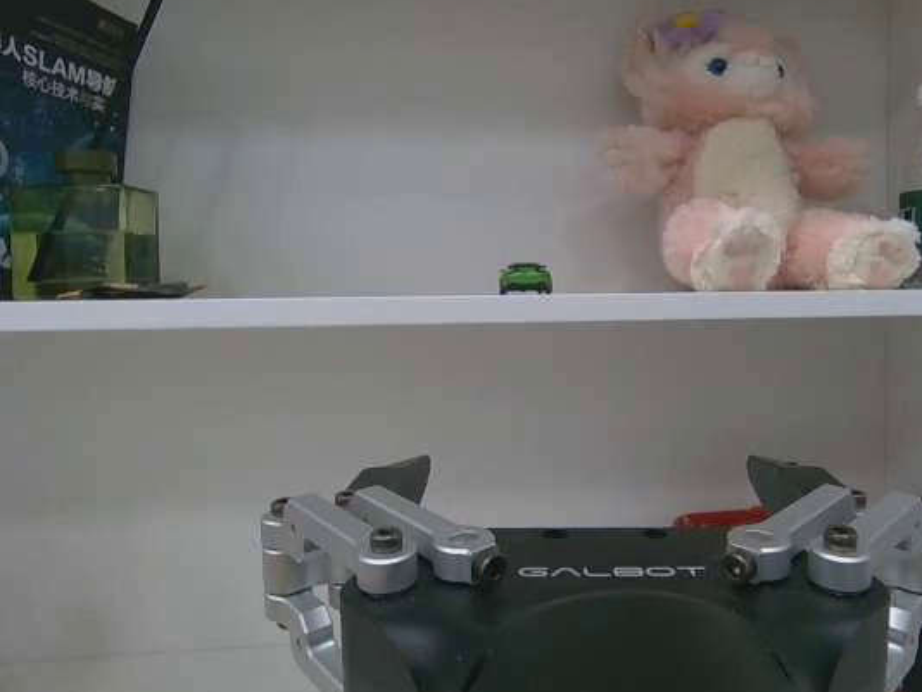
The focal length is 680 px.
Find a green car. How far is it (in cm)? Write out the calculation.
Location: (525, 278)
Endpoints: (499, 278), (551, 278)
Span in the image = 551 - 499 = 52 px
Actual span ≈ 3.9 cm
Distance = focal length × actual span / span in the image = 680 × 3.9 / 52 = 51.0 cm
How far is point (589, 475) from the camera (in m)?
0.698
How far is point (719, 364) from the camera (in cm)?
70.9
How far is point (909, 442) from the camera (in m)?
0.693
